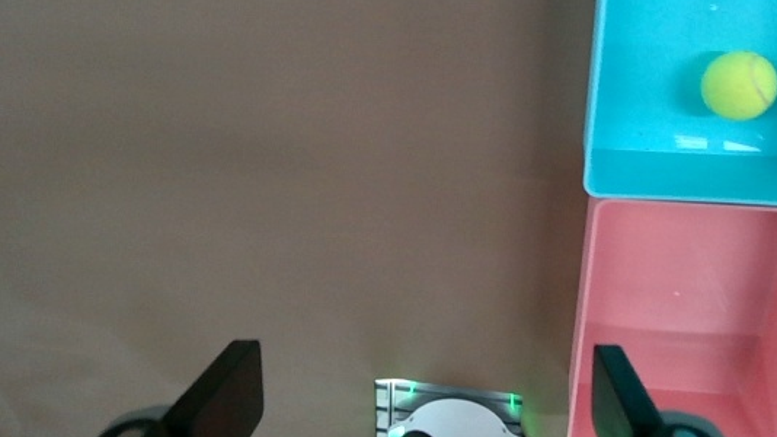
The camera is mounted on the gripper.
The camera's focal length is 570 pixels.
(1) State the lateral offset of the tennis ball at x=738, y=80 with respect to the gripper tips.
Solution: 25.9cm to the right
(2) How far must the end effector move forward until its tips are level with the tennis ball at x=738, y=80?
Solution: roughly 35.6cm
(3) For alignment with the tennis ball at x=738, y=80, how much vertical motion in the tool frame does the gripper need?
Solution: 8.4cm up
